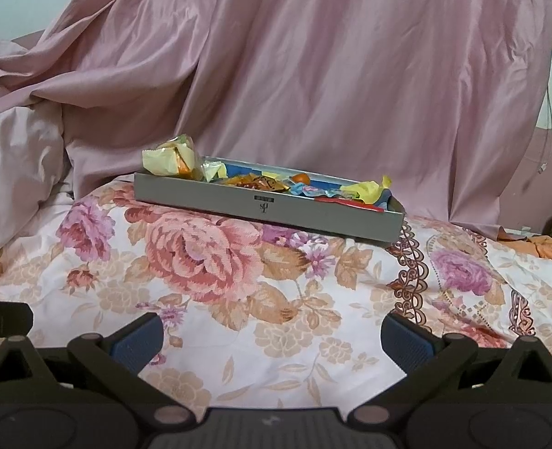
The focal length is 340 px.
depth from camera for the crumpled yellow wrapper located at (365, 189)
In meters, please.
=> The crumpled yellow wrapper located at (365, 189) has a depth from the camera of 0.598 meters.
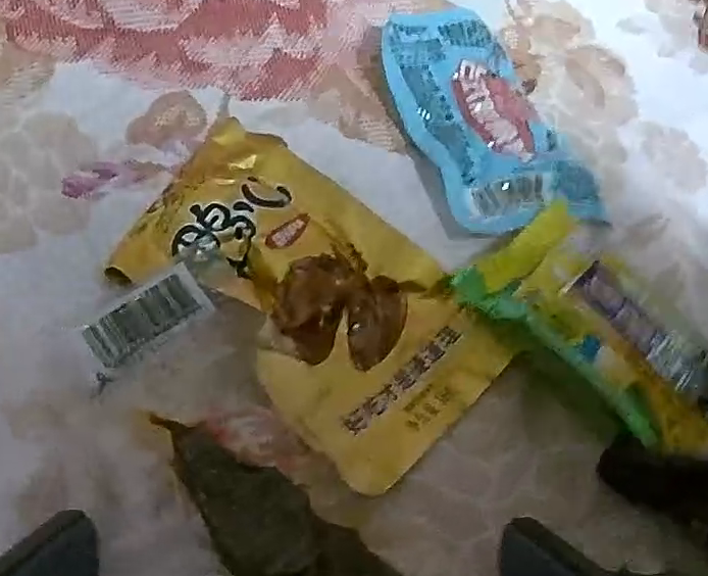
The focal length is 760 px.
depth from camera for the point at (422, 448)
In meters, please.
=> The point at (422, 448) has a depth from the camera of 0.176 meters.
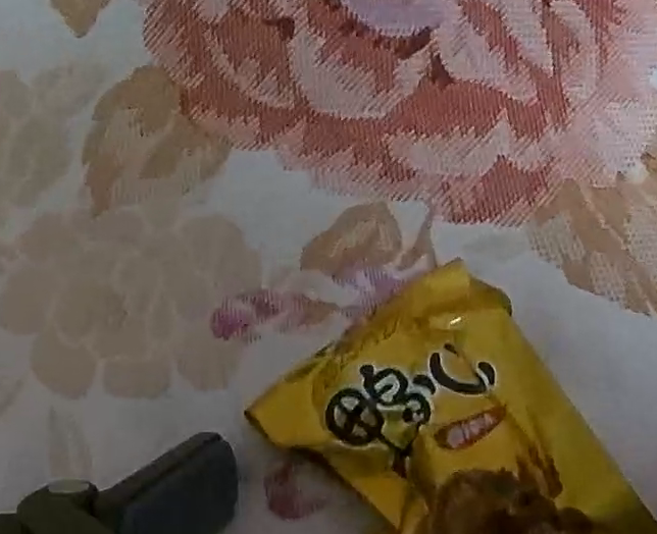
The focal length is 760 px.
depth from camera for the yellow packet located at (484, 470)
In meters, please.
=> The yellow packet located at (484, 470) has a depth from the camera of 0.144 meters.
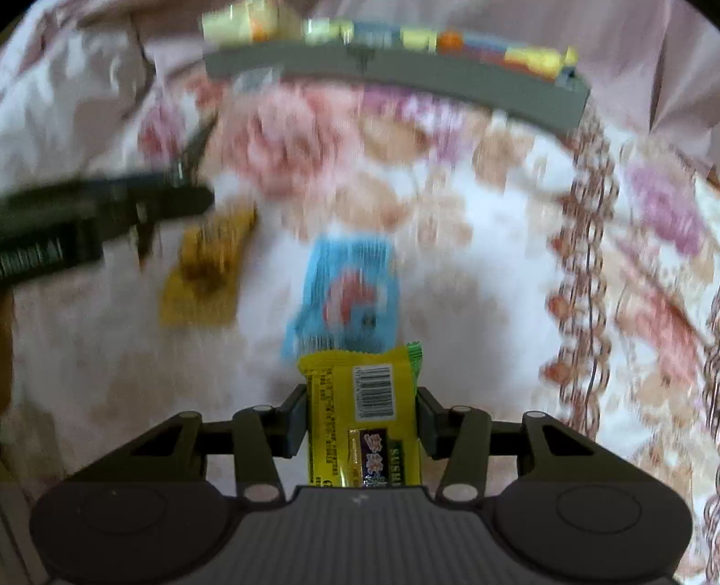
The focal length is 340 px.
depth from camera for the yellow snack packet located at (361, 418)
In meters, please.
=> The yellow snack packet located at (361, 418) has a depth from the camera of 0.122 meters.
